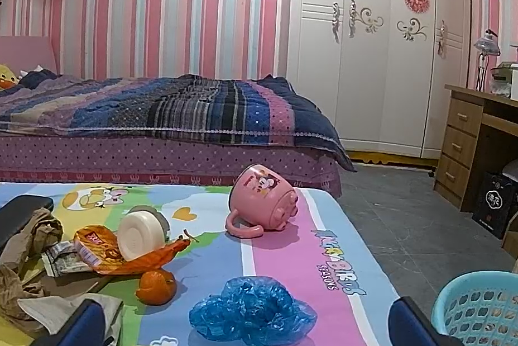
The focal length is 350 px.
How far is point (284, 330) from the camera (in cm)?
25.8
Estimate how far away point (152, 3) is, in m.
2.71
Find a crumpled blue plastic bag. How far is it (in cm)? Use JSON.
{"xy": [252, 318], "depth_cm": 26.2}
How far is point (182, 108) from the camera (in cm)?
122.1
